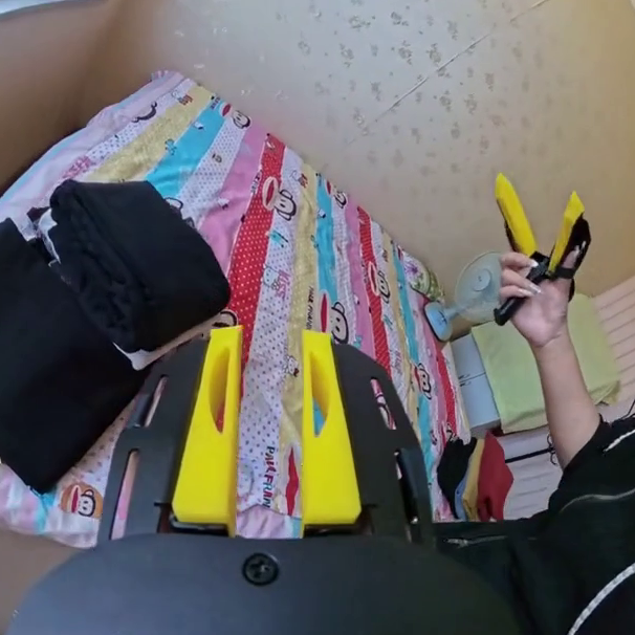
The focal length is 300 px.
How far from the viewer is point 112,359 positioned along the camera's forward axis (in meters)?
0.415

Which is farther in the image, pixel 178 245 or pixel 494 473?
pixel 494 473

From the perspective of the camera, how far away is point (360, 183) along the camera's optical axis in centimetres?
174.9

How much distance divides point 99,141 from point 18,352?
2.397ft

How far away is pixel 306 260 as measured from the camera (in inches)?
45.58

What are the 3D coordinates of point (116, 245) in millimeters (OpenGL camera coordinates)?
(-260, 100, -325)

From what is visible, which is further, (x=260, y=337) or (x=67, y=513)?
(x=260, y=337)

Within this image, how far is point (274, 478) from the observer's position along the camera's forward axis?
625 millimetres

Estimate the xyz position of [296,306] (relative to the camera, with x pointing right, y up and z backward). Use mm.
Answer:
(-70, 37, -978)

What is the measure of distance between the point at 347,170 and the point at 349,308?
951 millimetres

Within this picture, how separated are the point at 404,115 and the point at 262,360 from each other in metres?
1.508

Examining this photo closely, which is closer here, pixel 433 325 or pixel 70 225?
pixel 70 225

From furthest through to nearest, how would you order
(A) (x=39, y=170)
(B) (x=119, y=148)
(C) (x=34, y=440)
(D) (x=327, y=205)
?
(D) (x=327, y=205)
(B) (x=119, y=148)
(A) (x=39, y=170)
(C) (x=34, y=440)

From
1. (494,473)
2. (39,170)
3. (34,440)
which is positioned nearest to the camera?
(34,440)

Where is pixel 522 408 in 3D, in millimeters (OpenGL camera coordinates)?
(1852, -752, -2238)

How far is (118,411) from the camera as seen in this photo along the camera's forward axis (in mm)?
419

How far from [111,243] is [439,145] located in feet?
5.907

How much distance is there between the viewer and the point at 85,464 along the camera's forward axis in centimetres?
35.1

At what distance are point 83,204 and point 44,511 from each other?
1.625 feet

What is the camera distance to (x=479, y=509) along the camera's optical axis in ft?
3.459

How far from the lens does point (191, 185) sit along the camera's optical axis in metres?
0.883

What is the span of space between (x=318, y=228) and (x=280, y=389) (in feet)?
2.774

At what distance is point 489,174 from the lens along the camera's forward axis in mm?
1625
